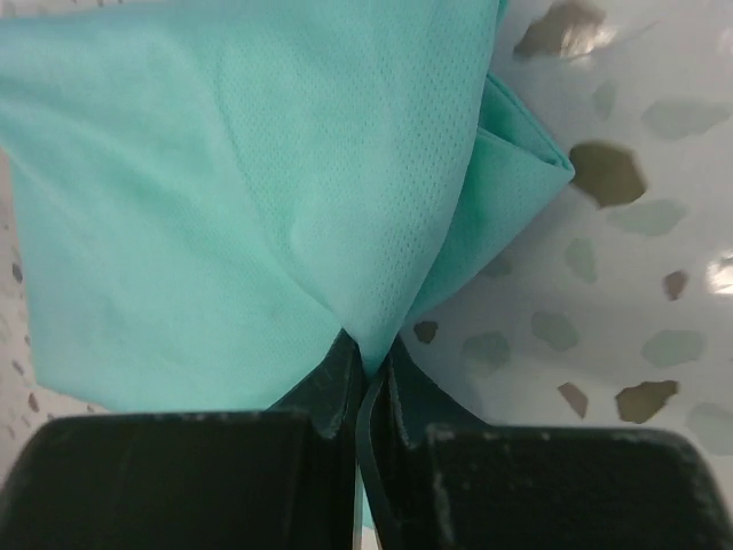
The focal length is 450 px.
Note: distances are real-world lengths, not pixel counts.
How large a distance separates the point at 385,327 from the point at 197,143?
0.10 metres

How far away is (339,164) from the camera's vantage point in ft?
0.42

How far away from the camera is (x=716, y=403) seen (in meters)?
0.13

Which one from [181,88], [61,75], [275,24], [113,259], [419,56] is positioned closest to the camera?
[419,56]

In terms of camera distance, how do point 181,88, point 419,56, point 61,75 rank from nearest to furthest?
point 419,56 < point 181,88 < point 61,75

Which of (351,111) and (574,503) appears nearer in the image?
(574,503)

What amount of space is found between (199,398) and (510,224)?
0.15 metres

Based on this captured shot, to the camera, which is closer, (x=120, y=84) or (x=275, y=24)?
(x=275, y=24)

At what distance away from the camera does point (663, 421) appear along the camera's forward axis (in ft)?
0.45

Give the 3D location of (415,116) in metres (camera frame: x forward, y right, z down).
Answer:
(0.109, 0.010, -0.040)

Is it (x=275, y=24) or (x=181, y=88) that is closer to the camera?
(x=275, y=24)

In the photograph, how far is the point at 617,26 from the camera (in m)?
0.11

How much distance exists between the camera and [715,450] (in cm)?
13.2

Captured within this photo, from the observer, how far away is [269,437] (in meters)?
0.03

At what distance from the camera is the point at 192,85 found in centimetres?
14.9

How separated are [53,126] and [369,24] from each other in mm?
154

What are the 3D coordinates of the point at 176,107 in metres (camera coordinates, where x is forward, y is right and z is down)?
(0.158, -0.070, -0.062)

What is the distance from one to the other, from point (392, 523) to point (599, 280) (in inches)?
3.83

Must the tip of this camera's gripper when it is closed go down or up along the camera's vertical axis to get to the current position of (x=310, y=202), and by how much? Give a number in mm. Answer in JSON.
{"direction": "up", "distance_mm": 42}

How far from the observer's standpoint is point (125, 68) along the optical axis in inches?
6.33

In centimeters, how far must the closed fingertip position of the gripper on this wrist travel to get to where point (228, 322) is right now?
6.6

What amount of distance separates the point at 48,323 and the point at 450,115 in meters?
0.24

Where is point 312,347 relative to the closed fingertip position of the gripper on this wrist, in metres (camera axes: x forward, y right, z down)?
(0.017, -0.022, 0.006)

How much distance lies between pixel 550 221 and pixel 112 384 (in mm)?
220

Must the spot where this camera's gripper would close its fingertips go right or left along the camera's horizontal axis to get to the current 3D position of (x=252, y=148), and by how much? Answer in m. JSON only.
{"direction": "left", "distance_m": 0.039}

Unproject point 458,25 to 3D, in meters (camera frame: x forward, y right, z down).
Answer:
(0.107, 0.020, -0.061)

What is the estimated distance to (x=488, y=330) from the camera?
153 mm
